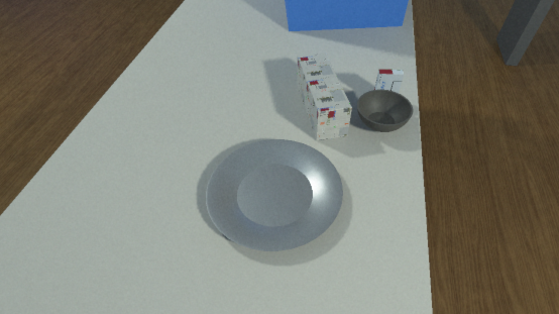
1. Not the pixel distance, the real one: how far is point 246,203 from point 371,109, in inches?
10.7
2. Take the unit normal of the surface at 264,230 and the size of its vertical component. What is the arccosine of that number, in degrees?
21
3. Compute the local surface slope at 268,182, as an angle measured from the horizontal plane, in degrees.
0
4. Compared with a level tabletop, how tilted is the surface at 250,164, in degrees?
21
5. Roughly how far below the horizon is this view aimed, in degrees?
49
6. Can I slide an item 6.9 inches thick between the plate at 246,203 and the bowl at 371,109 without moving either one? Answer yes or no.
no
